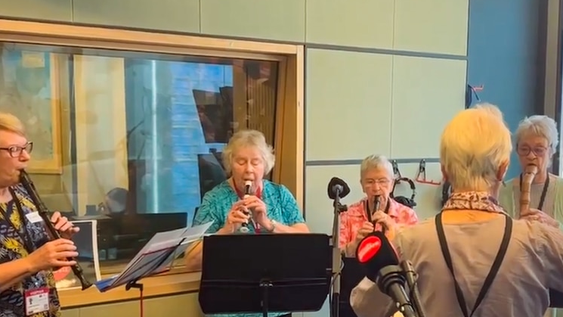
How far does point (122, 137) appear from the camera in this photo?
317cm

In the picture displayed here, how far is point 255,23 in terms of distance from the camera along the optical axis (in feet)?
10.9

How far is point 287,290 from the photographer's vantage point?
2486mm

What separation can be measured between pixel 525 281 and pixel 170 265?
5.87 feet

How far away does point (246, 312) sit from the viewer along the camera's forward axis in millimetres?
2502

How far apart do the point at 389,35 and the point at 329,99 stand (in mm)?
593

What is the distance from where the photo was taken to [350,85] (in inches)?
145

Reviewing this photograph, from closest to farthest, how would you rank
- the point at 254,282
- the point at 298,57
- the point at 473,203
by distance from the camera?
the point at 473,203 < the point at 254,282 < the point at 298,57

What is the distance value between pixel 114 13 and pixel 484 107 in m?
1.83

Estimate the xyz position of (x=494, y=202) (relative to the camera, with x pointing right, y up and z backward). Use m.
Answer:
(0.54, -0.11, -1.60)

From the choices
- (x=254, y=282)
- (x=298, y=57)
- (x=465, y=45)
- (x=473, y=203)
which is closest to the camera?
(x=473, y=203)

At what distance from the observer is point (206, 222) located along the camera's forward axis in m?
2.85

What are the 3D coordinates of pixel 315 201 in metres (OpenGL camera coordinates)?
(0.19, -0.25, -3.57)

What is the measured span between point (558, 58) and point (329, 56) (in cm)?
195

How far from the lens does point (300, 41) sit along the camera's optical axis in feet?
11.4

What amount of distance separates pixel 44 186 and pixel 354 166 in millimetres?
1762

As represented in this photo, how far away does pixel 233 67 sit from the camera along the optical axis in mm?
3472

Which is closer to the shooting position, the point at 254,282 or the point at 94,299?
the point at 254,282

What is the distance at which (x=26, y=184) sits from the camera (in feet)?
7.06

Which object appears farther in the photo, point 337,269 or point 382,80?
point 382,80

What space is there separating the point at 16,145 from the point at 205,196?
1.02 metres

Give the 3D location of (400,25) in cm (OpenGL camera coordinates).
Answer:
(73, 82, -385)

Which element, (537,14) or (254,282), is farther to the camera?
(537,14)
